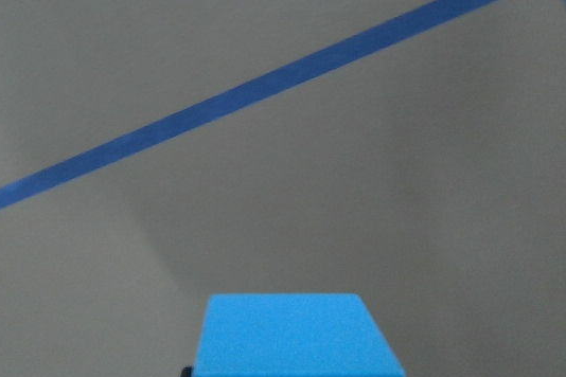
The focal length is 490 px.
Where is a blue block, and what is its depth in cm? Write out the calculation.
Position in the image: (259, 338)
Endpoints: (201, 337), (383, 337)
Span in pixels = 383 − 201 = 182 px
True span ≈ 4.5 cm
Depth = focal length × true span / span in pixels = 490 × 4.5 / 182 = 12.1 cm
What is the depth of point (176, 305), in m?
0.236
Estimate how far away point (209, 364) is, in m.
0.110
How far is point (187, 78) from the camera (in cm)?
22.6
